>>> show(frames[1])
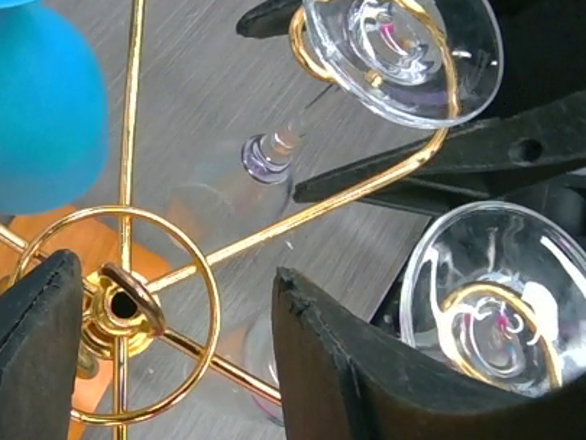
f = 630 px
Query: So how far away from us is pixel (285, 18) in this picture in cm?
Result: 24.1 centimeters.
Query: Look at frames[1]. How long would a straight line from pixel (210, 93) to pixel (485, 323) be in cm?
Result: 40.8 centimeters.
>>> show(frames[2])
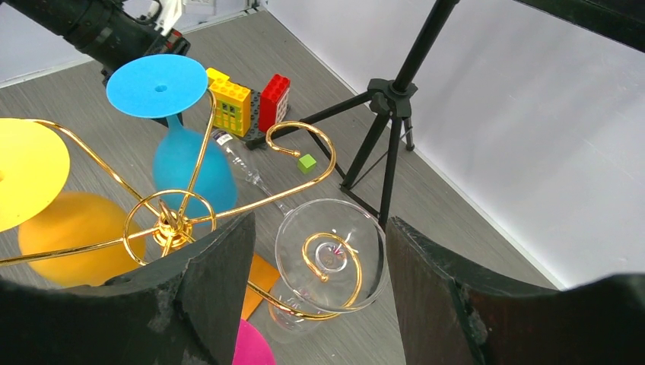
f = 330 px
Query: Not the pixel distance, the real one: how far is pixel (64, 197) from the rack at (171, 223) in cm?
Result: 14.2 centimeters.
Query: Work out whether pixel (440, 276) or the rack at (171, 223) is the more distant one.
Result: The rack at (171, 223).
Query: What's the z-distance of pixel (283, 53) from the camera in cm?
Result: 80.2 centimeters.
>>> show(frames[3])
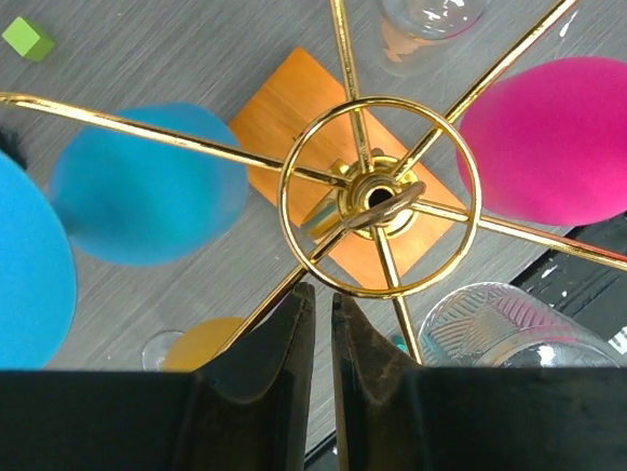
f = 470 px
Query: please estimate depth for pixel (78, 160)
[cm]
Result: 20.4 centimeters.
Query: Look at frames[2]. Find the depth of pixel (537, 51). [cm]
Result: 49.1 centimeters.
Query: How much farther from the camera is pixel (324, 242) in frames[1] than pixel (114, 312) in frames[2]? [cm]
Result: 51.2 centimeters.
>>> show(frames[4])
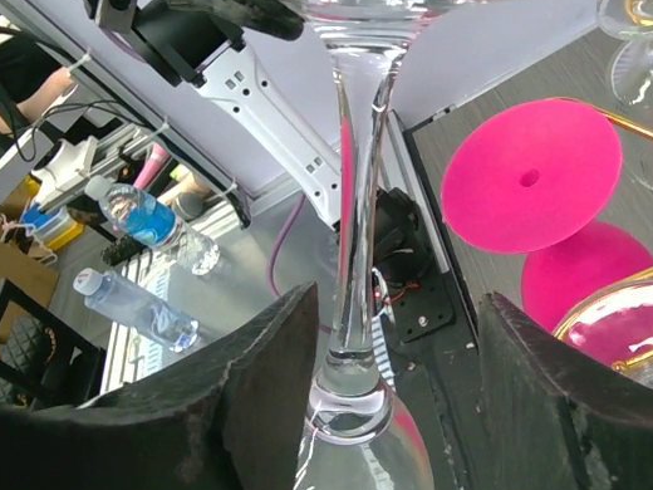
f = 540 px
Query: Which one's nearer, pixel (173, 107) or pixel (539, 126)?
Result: Pixel (539, 126).
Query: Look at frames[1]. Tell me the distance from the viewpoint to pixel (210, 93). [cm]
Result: 54.8 centimeters.
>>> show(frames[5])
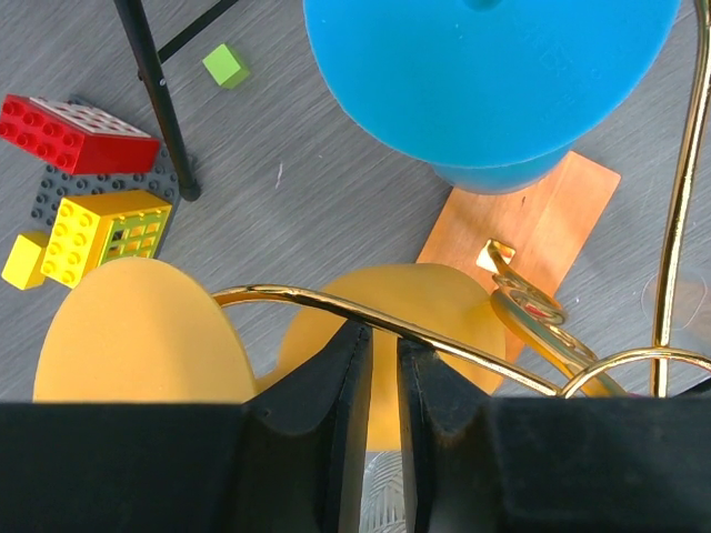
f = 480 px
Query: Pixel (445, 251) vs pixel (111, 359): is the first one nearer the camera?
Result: No.
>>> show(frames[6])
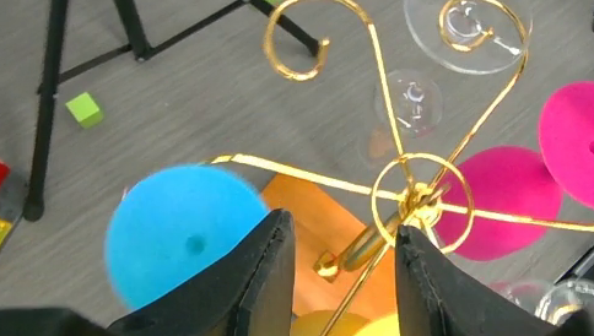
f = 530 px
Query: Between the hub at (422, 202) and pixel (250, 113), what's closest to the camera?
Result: The hub at (422, 202).
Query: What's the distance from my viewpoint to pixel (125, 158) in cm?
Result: 59.3 centimeters.
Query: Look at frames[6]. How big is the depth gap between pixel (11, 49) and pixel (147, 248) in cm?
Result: 36.0 centimeters.
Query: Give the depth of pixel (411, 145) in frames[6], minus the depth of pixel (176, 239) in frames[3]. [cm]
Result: 41.7 centimeters.
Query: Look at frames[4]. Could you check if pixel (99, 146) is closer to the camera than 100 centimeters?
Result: No.
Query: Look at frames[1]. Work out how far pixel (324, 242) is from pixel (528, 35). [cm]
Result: 34.3 centimeters.
